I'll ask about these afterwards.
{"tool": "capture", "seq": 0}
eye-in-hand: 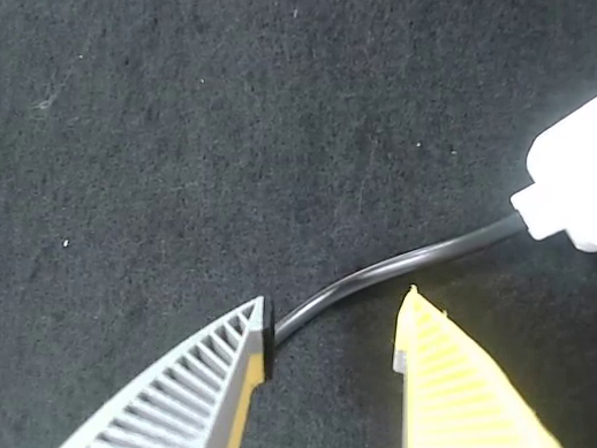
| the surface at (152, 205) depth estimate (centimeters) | 13.2 |
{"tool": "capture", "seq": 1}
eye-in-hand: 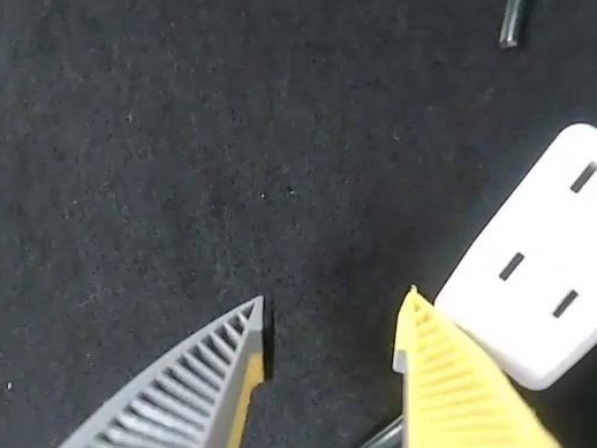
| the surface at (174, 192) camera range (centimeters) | 13.0 |
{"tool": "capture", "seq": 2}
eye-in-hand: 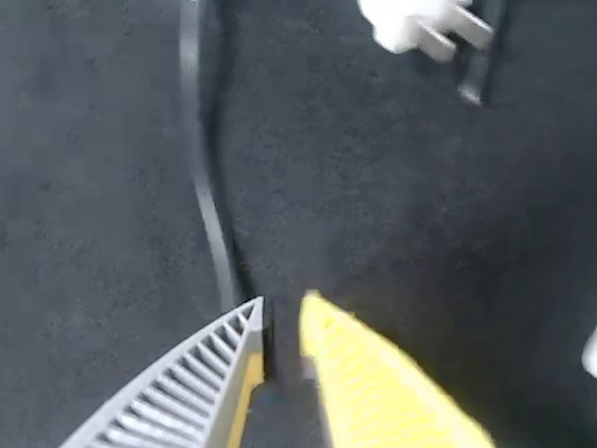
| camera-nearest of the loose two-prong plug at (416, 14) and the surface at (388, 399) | surface at (388, 399) |
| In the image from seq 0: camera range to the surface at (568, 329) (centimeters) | 9.7 |
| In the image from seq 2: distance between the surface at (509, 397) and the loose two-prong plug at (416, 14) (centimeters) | 8.0 |
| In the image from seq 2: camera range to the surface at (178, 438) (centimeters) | 8.2 |
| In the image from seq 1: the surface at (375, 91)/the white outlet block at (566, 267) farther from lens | surface at (375, 91) |
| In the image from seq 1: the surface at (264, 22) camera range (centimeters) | 12.4 |
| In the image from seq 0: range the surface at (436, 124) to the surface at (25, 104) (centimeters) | 11.4 |
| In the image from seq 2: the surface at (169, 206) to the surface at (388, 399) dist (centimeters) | 7.6 |
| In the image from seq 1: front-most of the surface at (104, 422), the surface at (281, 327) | surface at (104, 422) |
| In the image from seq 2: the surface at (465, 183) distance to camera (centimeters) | 10.9 |
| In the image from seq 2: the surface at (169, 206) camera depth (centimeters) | 13.6 |
